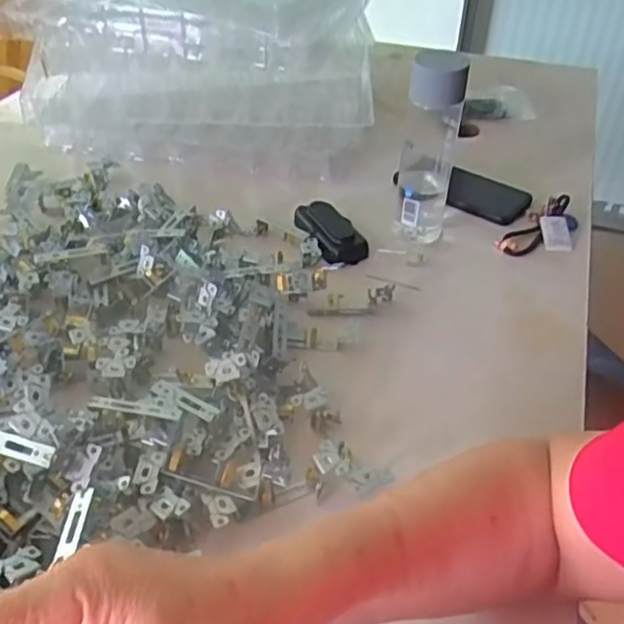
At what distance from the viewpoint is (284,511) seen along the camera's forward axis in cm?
47.4

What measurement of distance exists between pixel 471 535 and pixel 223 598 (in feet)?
0.504

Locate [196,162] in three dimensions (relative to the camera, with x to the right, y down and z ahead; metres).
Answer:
(-0.156, -0.202, 0.867)

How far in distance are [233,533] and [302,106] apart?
64.4 cm

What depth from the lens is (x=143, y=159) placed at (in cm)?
90.1

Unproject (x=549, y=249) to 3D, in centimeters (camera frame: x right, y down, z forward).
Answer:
(27.3, -7.2, 73.7)

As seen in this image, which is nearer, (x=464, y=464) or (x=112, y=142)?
(x=464, y=464)

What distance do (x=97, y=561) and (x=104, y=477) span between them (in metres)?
0.243

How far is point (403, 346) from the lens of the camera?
607mm

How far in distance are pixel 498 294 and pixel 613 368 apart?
0.524 m

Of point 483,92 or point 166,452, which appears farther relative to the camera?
point 483,92

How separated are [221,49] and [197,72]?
0.271ft

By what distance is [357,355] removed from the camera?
0.594 meters

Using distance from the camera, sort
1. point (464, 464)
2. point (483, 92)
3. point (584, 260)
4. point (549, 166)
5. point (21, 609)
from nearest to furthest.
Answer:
point (21, 609) < point (464, 464) < point (584, 260) < point (549, 166) < point (483, 92)

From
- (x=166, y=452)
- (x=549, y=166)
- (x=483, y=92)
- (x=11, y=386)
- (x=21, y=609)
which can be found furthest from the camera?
(x=483, y=92)

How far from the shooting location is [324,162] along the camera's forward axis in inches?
33.21

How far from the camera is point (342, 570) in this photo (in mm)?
283

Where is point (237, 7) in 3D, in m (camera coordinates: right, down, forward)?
(-0.080, -0.327, 0.687)

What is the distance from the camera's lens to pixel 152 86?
91.2 centimetres

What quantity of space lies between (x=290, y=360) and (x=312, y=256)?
0.550 ft

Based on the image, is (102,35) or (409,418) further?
(102,35)

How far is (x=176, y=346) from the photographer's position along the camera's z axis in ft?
1.986

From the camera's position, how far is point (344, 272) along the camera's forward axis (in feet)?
2.290
